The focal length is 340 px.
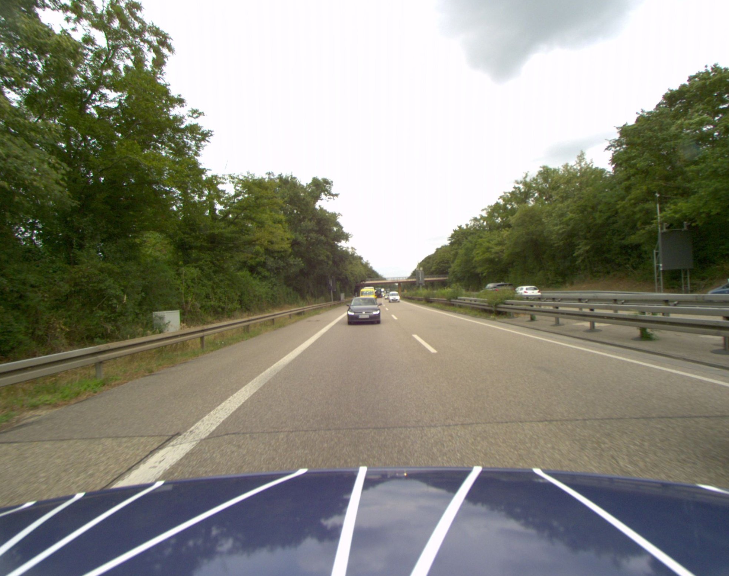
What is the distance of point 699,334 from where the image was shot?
3010 millimetres

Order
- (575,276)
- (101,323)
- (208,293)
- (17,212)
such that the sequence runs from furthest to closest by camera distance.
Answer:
1. (575,276)
2. (208,293)
3. (101,323)
4. (17,212)

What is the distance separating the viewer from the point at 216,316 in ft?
66.1

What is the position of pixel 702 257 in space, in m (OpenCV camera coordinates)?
(26.98, -2.35, 27.15)

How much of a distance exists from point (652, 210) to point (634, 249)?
23.7 ft

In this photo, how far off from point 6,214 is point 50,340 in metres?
3.06

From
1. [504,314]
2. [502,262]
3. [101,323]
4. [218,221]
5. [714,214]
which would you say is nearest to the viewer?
[101,323]

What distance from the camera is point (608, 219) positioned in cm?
3396

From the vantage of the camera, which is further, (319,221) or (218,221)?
(319,221)

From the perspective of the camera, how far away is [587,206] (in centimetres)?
3496

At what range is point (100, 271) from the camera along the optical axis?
10.8 m

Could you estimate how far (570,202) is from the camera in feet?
136

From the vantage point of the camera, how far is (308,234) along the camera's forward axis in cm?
3583

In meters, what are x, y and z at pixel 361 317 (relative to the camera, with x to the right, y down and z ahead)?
(-0.16, 1.50, 16.93)

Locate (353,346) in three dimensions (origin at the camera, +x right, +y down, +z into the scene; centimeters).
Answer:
(-34, 189, 1089)

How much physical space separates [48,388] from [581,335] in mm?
12388

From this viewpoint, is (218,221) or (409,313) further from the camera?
(218,221)

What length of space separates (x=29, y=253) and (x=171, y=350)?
4963 mm

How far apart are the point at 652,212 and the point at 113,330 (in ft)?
120

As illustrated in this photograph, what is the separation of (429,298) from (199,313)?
25.2m

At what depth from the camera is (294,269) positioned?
36434mm

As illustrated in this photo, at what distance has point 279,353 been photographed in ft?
32.6

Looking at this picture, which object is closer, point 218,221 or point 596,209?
point 218,221
